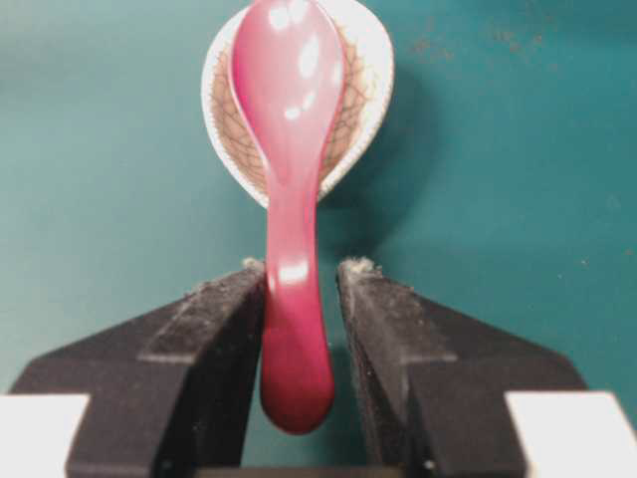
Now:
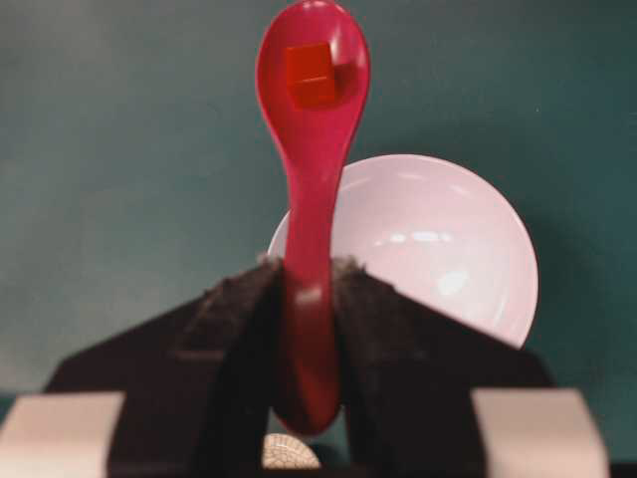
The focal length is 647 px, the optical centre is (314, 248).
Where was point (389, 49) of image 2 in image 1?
out of view
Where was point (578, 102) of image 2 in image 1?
out of view
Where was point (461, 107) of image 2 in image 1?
out of view
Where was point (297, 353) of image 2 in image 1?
moved
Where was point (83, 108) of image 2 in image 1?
out of view
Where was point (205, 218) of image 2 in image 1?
out of view
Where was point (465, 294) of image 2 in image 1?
out of view
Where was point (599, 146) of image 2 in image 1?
out of view
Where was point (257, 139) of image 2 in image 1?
out of view
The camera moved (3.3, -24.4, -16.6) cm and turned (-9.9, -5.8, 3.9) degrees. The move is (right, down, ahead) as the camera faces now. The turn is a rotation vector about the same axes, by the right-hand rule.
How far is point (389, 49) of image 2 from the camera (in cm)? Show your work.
Same point in image 1: out of view, so can't triangulate
Depth by eye ~ 48.7 cm
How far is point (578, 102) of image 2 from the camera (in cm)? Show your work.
Same point in image 1: out of view, so can't triangulate
Depth by eye ~ 43.7 cm
